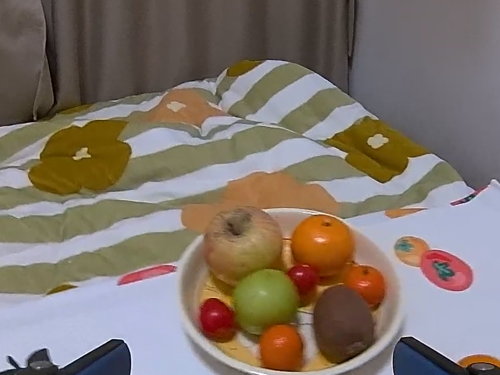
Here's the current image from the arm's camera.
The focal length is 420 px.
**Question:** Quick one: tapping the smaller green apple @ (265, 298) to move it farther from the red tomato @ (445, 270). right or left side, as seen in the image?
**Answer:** Right

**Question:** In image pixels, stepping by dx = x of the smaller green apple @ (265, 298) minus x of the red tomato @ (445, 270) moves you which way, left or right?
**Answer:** Left

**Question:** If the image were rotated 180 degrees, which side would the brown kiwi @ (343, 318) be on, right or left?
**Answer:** Left

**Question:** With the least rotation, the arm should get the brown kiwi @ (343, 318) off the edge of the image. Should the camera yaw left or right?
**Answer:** Left

